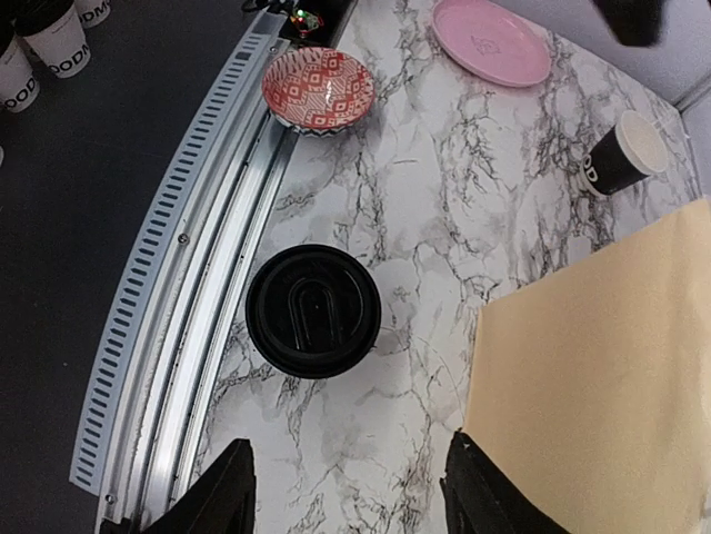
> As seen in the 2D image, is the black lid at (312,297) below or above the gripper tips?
above
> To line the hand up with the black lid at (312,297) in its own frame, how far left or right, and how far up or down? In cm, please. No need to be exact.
2 cm to the left / 4 cm down
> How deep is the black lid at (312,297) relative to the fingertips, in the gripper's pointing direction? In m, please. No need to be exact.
roughly 0.14 m
